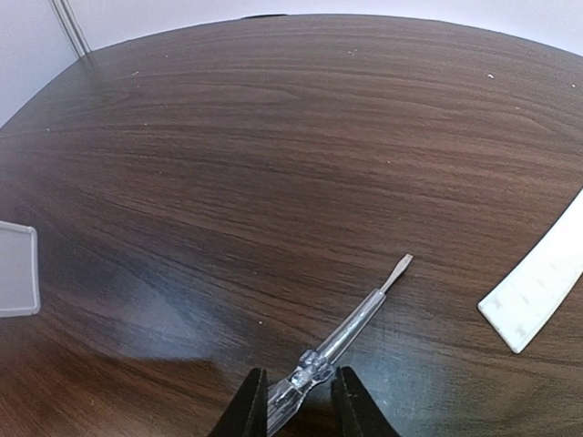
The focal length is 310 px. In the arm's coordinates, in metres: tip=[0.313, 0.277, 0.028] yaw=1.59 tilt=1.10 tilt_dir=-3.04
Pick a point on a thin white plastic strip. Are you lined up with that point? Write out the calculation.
Thin white plastic strip: pixel (519, 307)
Where the gripper would land if lowered straight down: (307, 386)
Gap right in the image ≈ 0.096 m
Gap up in the image ≈ 0.021 m
Image right, in the arm's axes = (cos(yaw), sin(yaw)) = (cos(1.59), sin(1.59)) = (-0.019, 1.000)
Image up, in the arm's axes = (-sin(yaw), cos(yaw)) = (-1.000, -0.019)
Move = gap right × image right + gap up × image up = 0.096 × (-0.019, 1.000) + 0.021 × (-1.000, -0.019) = (-0.023, 0.096) m
Target = tip + move = (0.313, 0.277) + (-0.023, 0.096) = (0.290, 0.373) m
Length of the move = √((-0.023)² + 0.096²) = 0.099 m
Lined up (within 0.02 m)? 0.099 ≥ 0.02, so no
